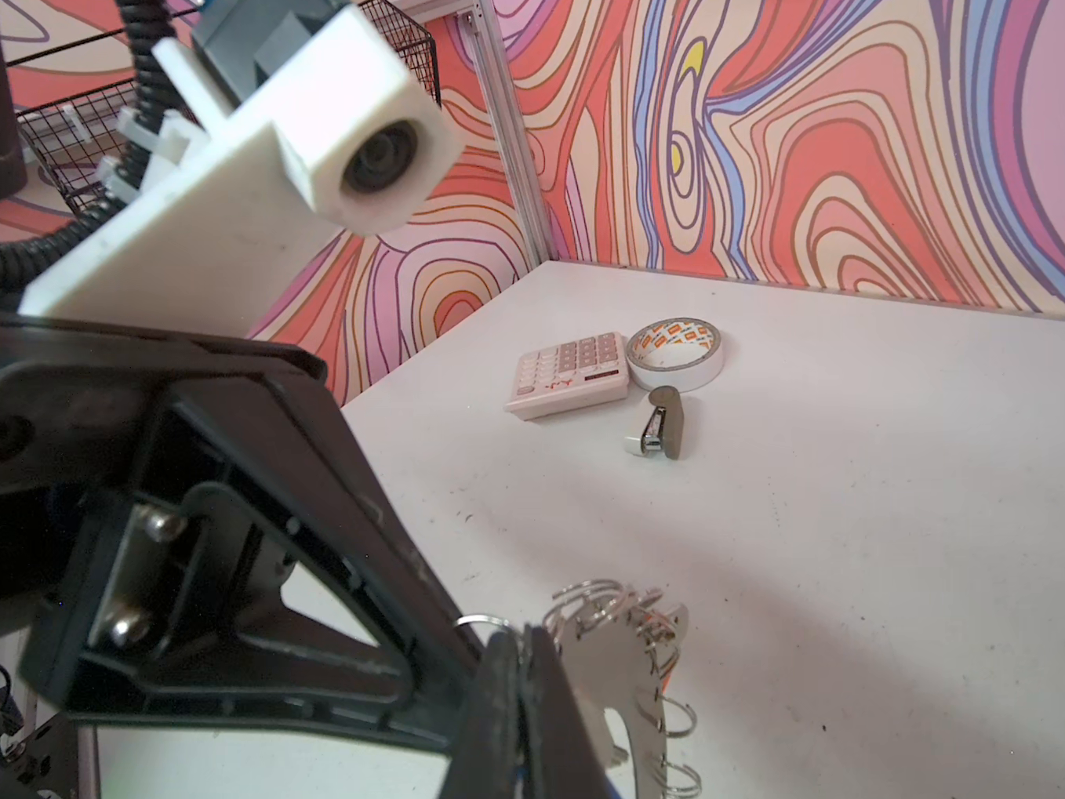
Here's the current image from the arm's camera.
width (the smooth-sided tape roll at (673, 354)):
8.9cm
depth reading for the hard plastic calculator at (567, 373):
53.7cm
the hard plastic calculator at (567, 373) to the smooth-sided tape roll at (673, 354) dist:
10.6cm
